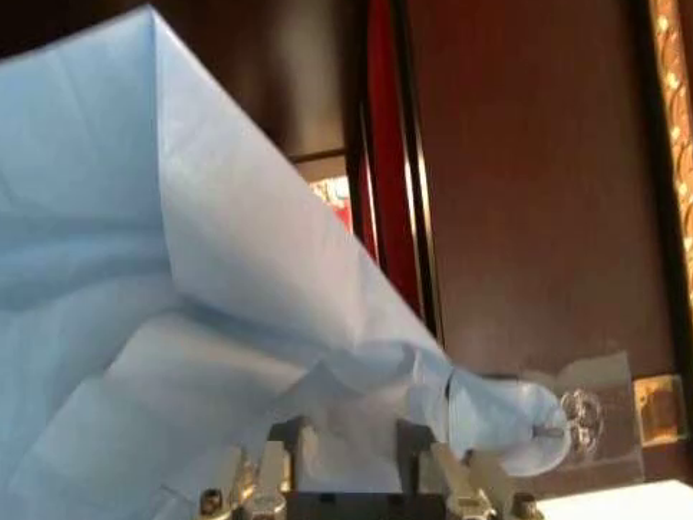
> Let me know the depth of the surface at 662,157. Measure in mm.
263 mm
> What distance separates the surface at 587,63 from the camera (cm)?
27.1 cm
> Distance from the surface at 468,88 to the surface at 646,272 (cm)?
12.5 cm
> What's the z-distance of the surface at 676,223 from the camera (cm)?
25.7 cm
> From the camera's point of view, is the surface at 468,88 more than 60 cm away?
no
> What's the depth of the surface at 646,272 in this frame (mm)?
265 mm
